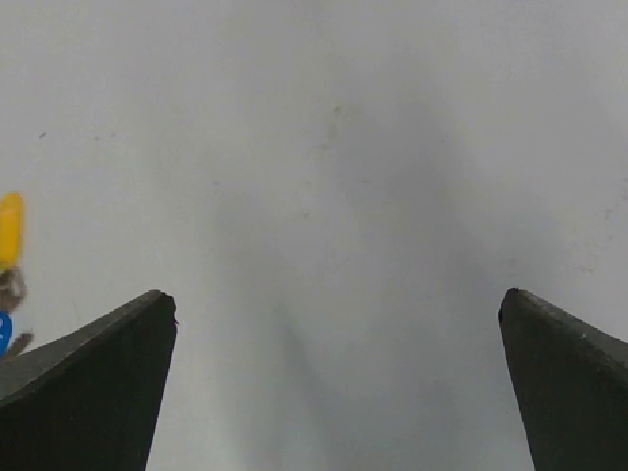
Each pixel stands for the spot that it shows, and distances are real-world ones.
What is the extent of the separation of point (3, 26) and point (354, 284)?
320 millimetres

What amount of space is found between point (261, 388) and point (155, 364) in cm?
13.4

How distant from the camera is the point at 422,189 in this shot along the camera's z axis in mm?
248

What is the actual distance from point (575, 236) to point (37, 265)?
0.287 m

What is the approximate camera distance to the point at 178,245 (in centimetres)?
29.9

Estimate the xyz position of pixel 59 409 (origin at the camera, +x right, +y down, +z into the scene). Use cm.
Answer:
(-3.8, 2.6, 8.9)

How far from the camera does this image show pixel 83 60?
1.184 feet

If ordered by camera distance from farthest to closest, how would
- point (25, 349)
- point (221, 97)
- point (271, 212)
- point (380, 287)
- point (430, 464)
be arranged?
point (25, 349)
point (221, 97)
point (271, 212)
point (380, 287)
point (430, 464)

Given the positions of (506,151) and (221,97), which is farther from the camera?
(221,97)

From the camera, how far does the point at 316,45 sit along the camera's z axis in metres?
0.288

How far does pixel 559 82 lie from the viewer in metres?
0.232

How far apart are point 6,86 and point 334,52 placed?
0.780 feet

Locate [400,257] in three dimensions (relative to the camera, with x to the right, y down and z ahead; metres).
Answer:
(0.037, 0.009, 0.246)

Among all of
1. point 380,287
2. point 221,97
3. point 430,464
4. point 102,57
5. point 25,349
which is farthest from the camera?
point 102,57

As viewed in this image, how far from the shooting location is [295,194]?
0.903 ft

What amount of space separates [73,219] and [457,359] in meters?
0.228

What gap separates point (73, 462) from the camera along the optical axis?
0.309 ft

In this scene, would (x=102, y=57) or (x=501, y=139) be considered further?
(x=102, y=57)

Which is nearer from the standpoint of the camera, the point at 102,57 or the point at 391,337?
the point at 391,337

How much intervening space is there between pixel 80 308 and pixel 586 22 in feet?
0.927

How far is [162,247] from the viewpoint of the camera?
304 mm

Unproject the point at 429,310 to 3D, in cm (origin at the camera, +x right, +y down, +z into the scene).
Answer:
(4.7, 3.0, 23.6)

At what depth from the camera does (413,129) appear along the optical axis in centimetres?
25.5
